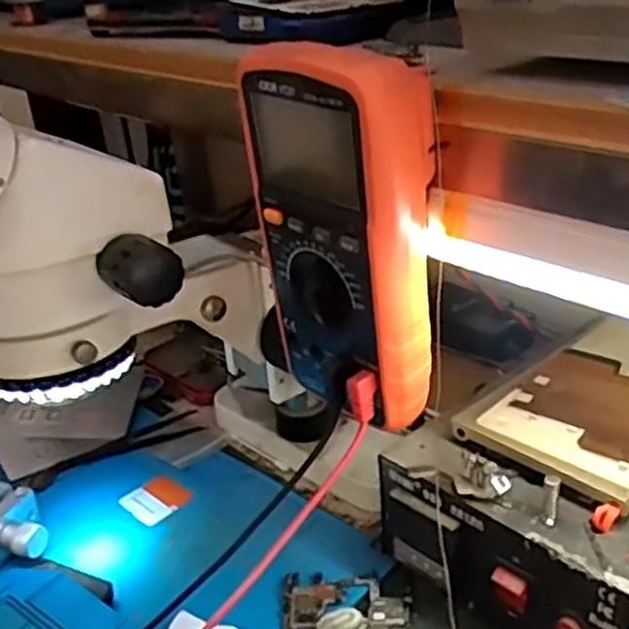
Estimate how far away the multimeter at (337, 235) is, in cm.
36.7
